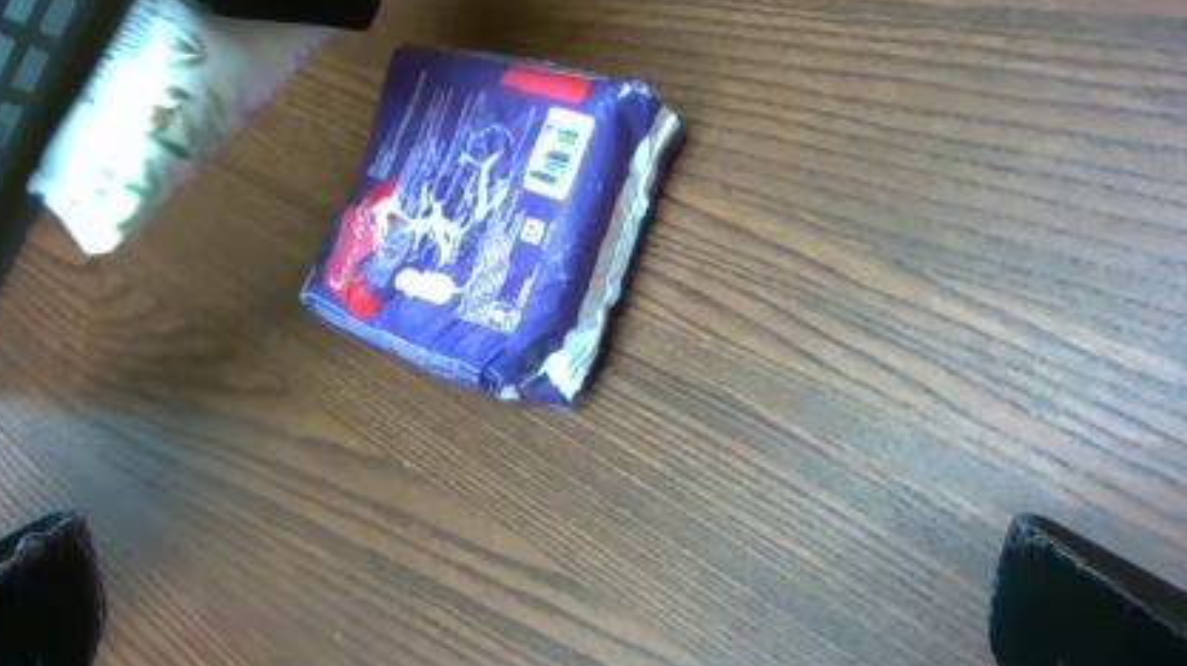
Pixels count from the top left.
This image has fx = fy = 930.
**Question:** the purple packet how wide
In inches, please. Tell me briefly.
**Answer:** Maybe 4.7 inches.

